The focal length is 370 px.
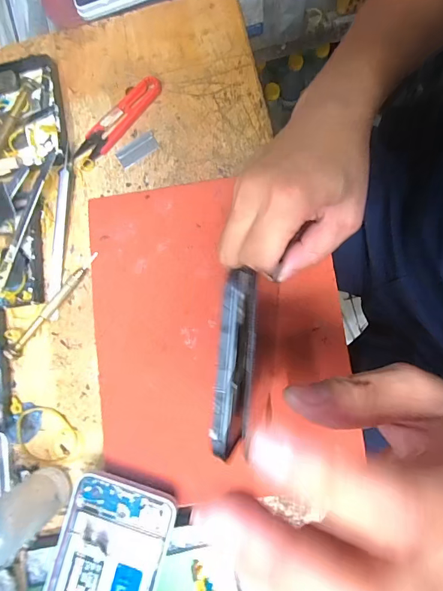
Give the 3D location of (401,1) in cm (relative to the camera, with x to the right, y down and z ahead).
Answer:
(13.0, -21.1, 23.1)

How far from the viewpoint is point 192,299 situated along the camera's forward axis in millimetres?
311

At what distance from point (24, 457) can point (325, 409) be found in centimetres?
28.5

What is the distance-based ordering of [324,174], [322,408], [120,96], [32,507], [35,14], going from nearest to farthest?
1. [322,408]
2. [324,174]
3. [32,507]
4. [120,96]
5. [35,14]

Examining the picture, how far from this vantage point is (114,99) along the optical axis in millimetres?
323

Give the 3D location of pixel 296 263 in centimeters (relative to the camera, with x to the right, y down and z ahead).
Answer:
(5.2, -2.3, 24.8)

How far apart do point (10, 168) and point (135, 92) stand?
129 millimetres

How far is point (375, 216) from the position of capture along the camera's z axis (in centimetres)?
45.3

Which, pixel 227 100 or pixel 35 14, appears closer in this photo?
pixel 227 100

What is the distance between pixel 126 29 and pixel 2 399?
1.140 ft

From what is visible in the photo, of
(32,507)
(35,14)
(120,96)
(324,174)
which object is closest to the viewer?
(324,174)

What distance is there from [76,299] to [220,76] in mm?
238

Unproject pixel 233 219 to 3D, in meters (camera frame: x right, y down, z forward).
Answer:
(0.008, -0.049, 0.230)

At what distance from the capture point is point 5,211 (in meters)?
0.317

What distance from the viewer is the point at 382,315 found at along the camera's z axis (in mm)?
450

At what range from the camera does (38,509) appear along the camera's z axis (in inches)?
11.54

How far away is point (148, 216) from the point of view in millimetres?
316

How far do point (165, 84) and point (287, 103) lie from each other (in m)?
0.591

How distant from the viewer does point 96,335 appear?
0.323 meters

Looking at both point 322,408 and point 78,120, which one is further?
point 78,120

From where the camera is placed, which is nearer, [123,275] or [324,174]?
[324,174]

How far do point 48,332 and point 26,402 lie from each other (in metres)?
0.059

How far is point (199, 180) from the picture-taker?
1.033 ft
